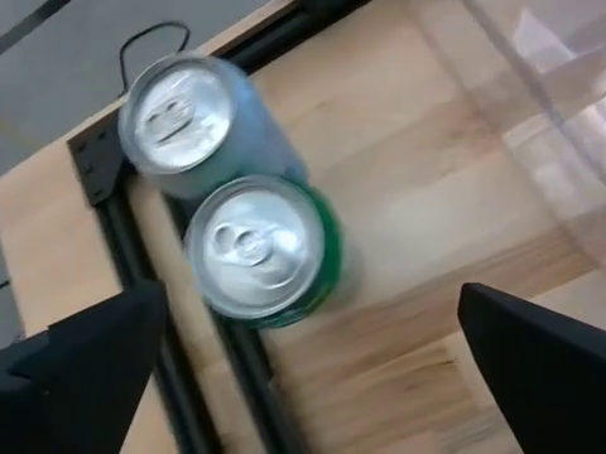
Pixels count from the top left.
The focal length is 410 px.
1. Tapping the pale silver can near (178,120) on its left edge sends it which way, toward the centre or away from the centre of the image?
Toward the centre.
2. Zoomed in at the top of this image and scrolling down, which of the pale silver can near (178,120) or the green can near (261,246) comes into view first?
The pale silver can.
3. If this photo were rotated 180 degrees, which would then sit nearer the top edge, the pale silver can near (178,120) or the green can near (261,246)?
The green can.
